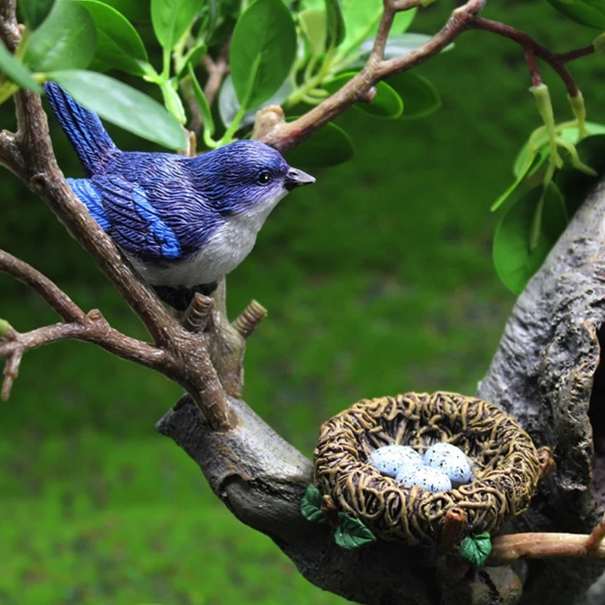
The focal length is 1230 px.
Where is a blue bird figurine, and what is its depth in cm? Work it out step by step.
Position in the image: (175, 203)
Endpoints: (48, 100), (257, 232)
Apparent size = √((257 − 48)² + (232 − 100)²) = 247 px
True size ≈ 8.5 cm
Depth = focal length × true size ÷ apparent size = 1230 × 8.5 ÷ 247 = 42.3 cm
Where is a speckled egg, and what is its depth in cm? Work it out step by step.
Position in the image: (394, 459)
Endpoints: (367, 461), (421, 457)
Apparent size = √((421 − 367)² + (461 − 457)²) = 54 px
True size ≈ 1.9 cm
Depth = focal length × true size ÷ apparent size = 1230 × 1.9 ÷ 54 = 43.3 cm
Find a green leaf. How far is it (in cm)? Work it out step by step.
Position in the image: (122, 106)
Endpoints: (56, 71), (186, 141)
Apparent size = √((186 − 56)² + (141 − 71)²) = 148 px
True size ≈ 4.0 cm
Depth = focal length × true size ÷ apparent size = 1230 × 4.0 ÷ 148 = 33.2 cm
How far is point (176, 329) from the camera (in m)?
0.432
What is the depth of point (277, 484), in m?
0.448
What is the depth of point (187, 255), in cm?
42.2
